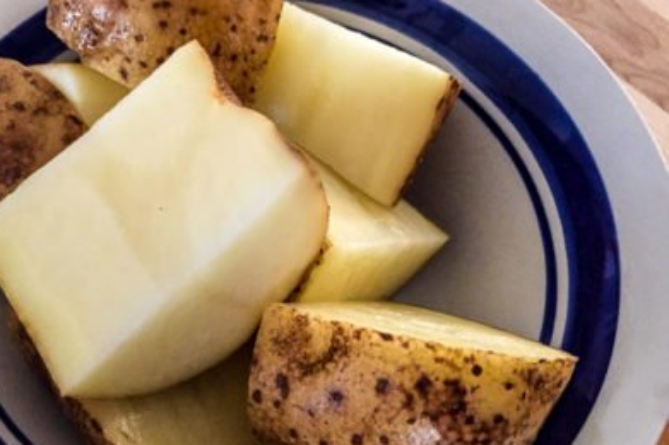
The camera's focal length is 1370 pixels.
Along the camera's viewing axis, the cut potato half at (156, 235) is 0.29 m out.
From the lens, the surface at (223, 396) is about 0.31 m away.
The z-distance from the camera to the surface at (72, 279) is 0.29 m.
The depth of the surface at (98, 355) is 0.29 m.
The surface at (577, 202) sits 0.32 m from the camera.
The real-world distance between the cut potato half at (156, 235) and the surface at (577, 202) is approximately 0.10 m.
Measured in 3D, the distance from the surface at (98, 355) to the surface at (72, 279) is 0.02 m.
